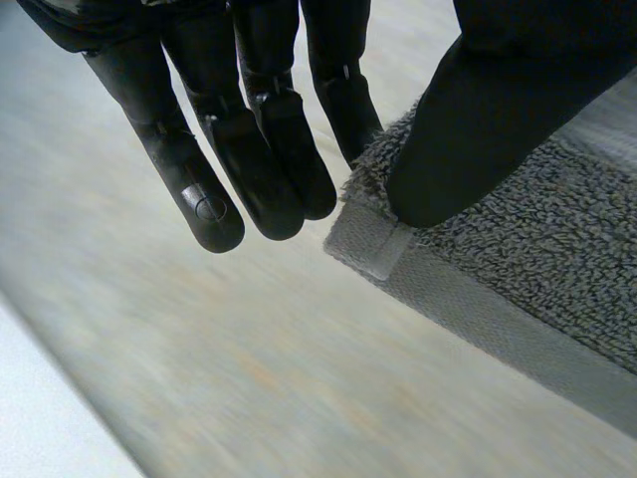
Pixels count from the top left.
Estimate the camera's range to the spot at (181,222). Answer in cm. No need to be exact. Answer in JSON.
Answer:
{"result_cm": 62}
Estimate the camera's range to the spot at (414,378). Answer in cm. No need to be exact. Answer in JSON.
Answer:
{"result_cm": 50}
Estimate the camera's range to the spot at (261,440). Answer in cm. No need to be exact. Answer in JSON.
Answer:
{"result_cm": 53}
